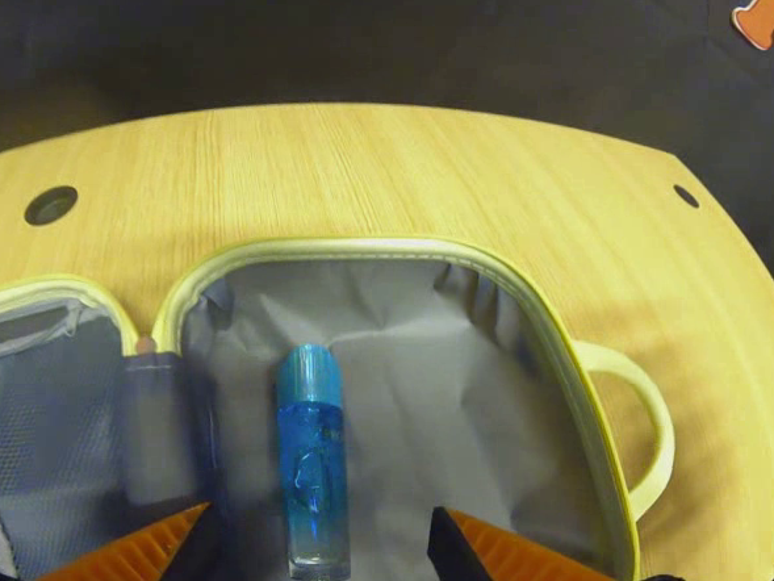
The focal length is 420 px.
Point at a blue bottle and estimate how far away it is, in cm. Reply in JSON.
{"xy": [309, 375], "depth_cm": 24.3}
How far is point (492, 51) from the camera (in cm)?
34.3
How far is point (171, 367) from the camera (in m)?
0.198
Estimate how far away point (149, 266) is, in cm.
32.0
